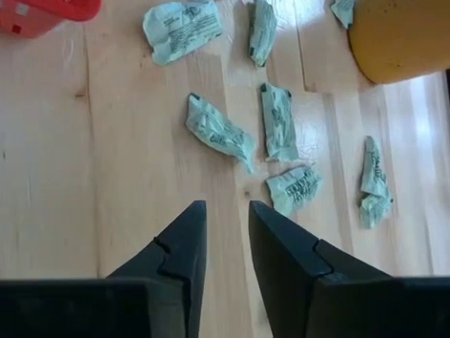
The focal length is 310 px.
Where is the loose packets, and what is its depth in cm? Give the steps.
Location: (221, 128)
Endpoints: (186, 107), (253, 161)
Span in the image = sqrt((253 - 186)^2 + (161 - 107)^2) = 86 px
True span ≈ 5.6 cm
Depth = focal length * true span / span in the image = 310 * 5.6 / 86 = 20.2 cm
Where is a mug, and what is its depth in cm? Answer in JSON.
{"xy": [418, 32], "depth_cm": 26.0}
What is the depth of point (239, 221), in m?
0.20
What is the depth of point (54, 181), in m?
0.14
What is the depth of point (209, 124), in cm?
18.6
